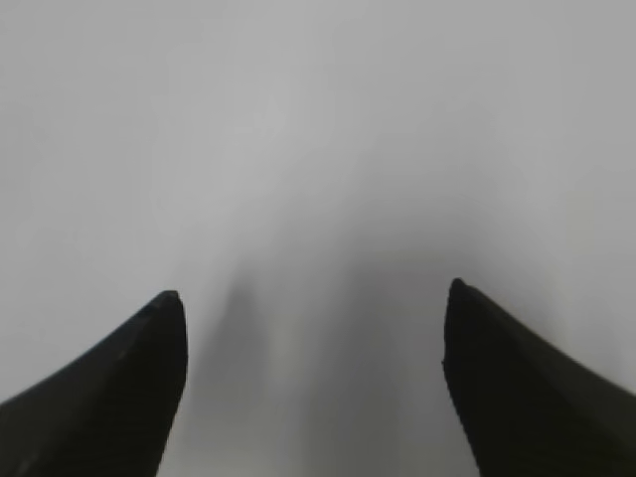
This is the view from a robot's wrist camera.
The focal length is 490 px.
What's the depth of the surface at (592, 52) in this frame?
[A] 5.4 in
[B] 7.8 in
B
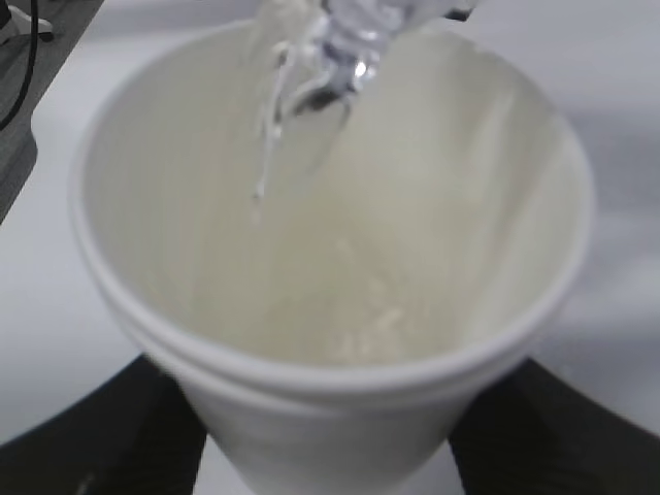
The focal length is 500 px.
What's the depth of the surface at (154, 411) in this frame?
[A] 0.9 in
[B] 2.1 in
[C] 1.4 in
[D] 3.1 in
D
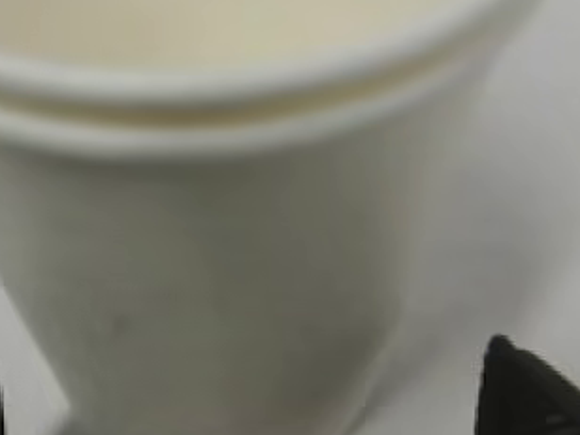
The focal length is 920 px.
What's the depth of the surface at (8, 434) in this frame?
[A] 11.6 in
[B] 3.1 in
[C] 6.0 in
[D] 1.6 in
C
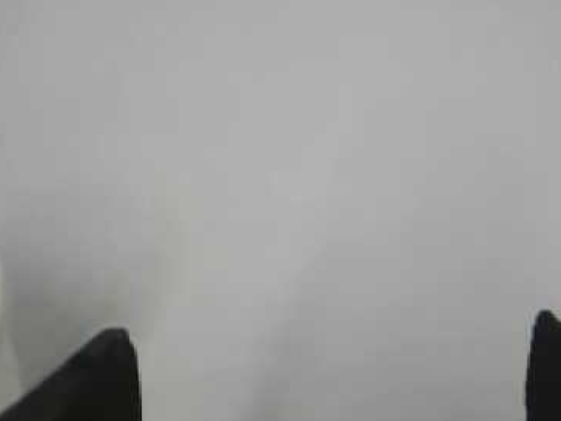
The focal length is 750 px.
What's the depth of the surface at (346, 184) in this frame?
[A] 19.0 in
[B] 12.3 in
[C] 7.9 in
B
